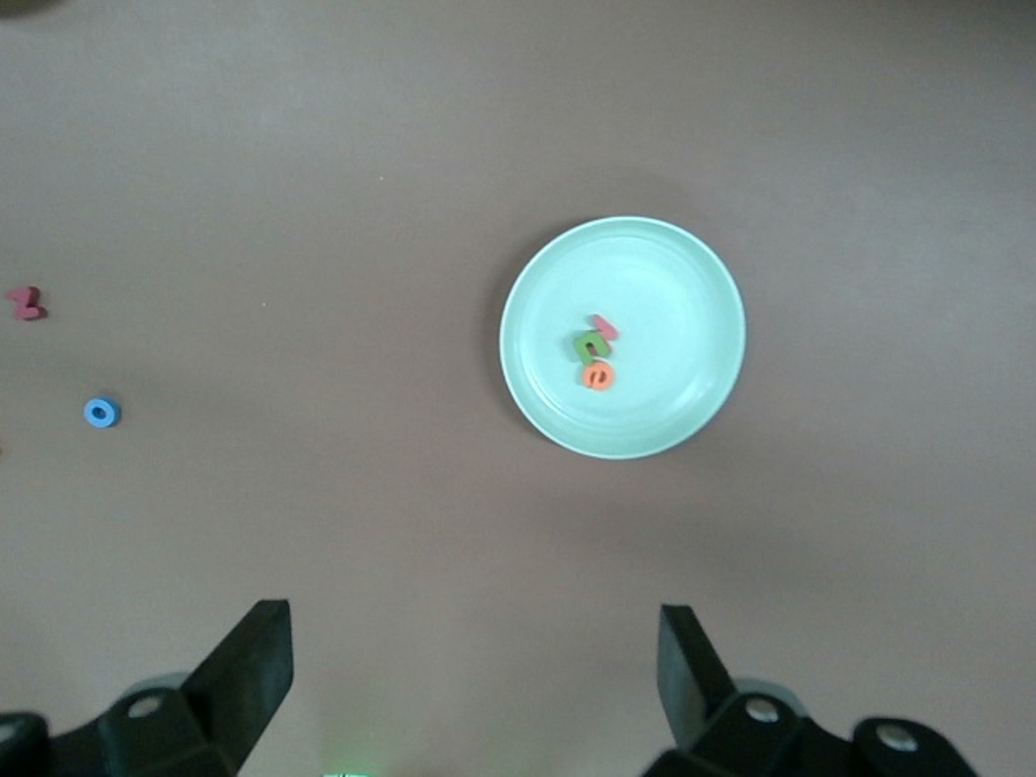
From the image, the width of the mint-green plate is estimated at 20cm.
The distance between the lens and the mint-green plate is 51cm.
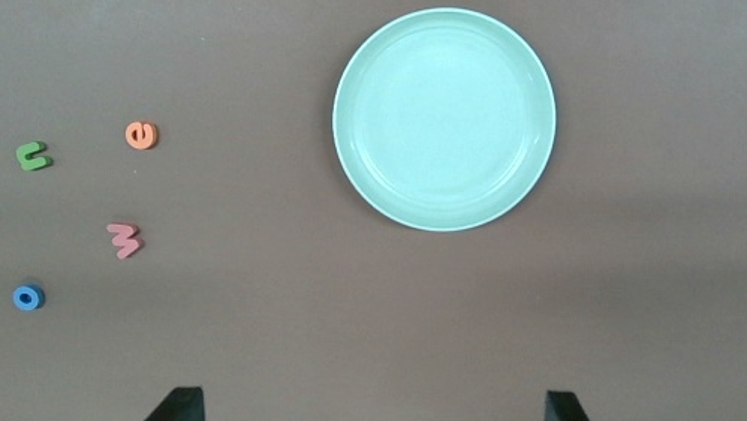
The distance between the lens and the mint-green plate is 53cm.
